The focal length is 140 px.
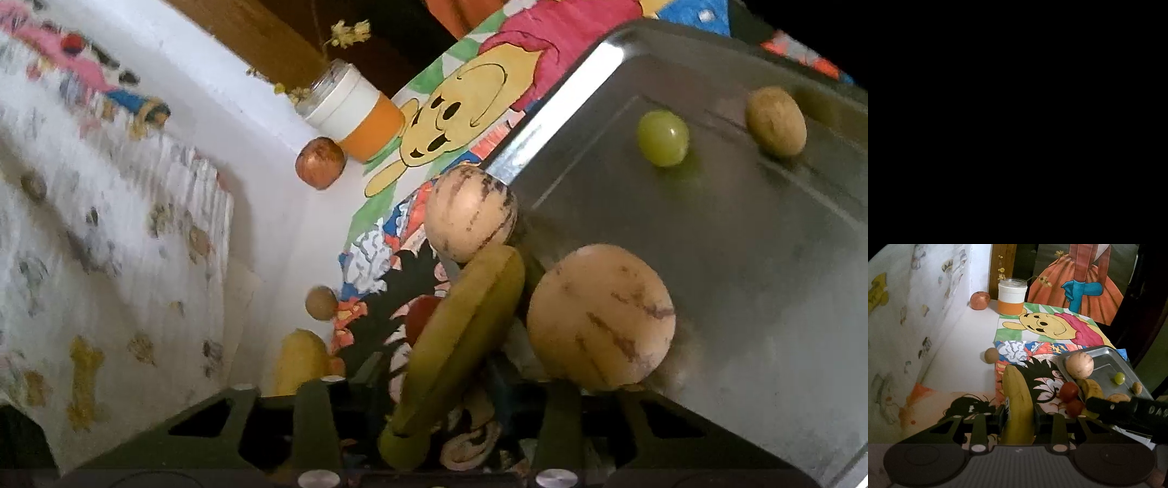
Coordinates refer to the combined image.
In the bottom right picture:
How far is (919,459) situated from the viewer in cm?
4.2

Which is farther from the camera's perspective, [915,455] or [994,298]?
[994,298]

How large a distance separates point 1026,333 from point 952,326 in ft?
0.617

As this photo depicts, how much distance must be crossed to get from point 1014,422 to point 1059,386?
0.136m

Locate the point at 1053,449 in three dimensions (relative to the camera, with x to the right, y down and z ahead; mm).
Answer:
(16, 36, 58)

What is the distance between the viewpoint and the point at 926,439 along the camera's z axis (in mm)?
58

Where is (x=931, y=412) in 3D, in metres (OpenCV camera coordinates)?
(-0.123, 0.054, 0.161)

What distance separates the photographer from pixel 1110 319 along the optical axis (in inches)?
28.77

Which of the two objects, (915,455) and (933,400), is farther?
(933,400)

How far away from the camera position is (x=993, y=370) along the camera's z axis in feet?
0.778

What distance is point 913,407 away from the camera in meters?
0.149

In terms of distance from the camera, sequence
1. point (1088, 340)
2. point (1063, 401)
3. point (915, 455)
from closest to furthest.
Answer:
point (915, 455) < point (1063, 401) < point (1088, 340)

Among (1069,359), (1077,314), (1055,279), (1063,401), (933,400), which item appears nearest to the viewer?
(933,400)

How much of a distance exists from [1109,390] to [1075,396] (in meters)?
0.108

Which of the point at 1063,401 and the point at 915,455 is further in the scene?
the point at 1063,401

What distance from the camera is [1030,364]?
262 mm

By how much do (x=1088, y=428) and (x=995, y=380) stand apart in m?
0.172

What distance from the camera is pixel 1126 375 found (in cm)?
27.2

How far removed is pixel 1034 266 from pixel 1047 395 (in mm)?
619

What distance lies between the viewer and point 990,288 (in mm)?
411

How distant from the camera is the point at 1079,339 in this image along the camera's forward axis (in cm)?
36.1

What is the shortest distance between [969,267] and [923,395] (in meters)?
0.417

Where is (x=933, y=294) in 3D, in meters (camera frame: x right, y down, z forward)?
(-0.128, -0.119, 0.153)
